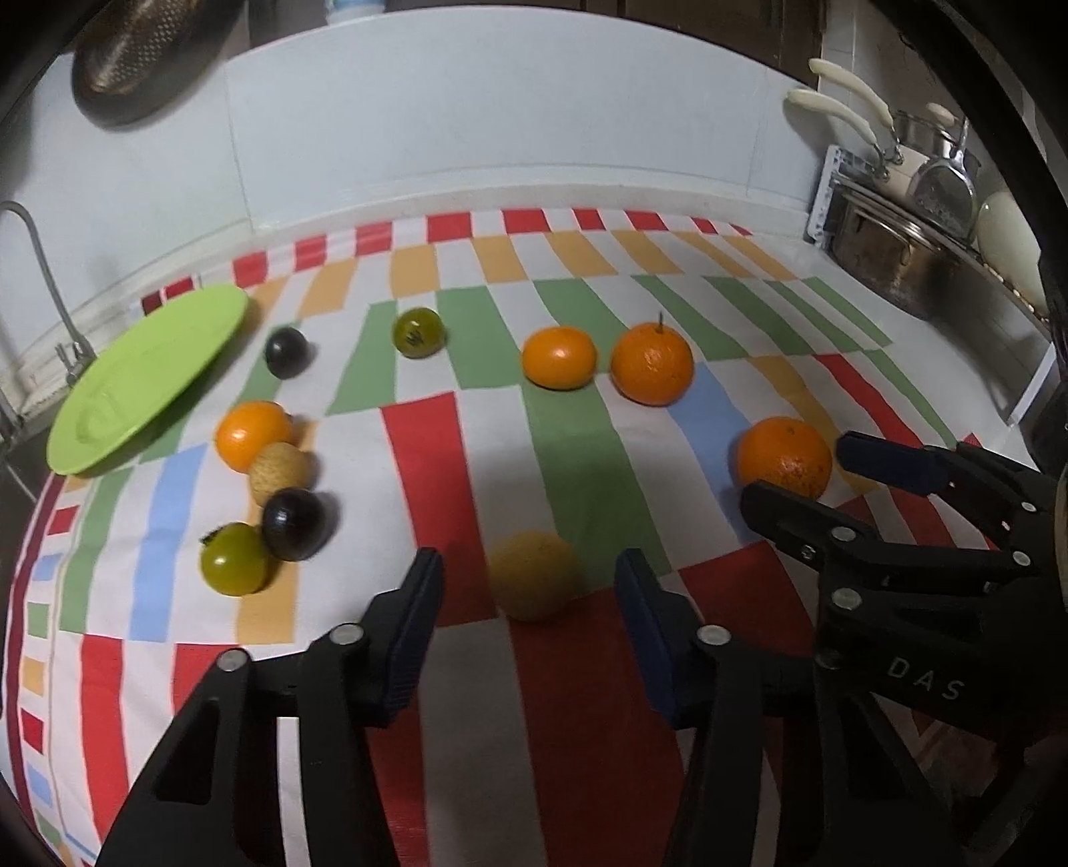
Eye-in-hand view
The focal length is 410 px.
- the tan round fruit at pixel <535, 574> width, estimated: 1.1 inches
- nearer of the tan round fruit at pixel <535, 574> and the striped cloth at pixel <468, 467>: the tan round fruit
